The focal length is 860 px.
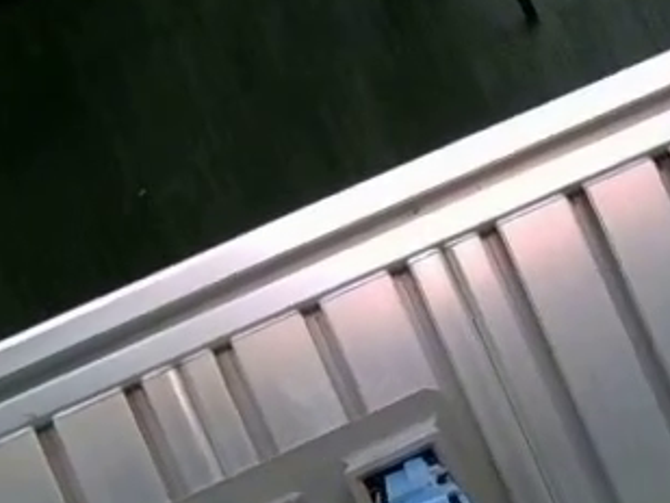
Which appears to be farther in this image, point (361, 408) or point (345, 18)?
point (345, 18)

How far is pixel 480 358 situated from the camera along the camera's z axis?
1.140ft

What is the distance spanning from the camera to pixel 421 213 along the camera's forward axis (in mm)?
363

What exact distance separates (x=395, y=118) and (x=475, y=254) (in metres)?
0.874

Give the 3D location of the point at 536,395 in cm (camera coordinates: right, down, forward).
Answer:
(8.3, 5.9, 34.4)

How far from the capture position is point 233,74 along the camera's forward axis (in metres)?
1.236

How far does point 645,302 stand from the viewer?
34.6 cm

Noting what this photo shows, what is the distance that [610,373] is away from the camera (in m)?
0.343

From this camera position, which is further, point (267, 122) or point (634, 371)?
point (267, 122)

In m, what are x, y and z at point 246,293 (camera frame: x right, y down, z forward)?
(-0.036, 0.018, 0.364)

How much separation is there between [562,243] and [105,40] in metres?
1.031

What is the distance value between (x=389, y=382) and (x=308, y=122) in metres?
0.900

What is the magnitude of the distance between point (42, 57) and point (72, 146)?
0.432ft

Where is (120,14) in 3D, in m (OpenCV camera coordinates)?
(-0.292, -0.322, 1.261)

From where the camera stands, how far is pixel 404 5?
1239 millimetres

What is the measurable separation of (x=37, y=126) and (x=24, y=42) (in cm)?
12.0

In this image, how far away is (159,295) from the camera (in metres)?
0.358

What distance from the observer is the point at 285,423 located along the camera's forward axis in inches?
13.68

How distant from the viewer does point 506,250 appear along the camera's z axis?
13.97 inches

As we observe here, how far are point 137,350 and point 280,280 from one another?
65mm

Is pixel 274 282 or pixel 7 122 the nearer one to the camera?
pixel 274 282
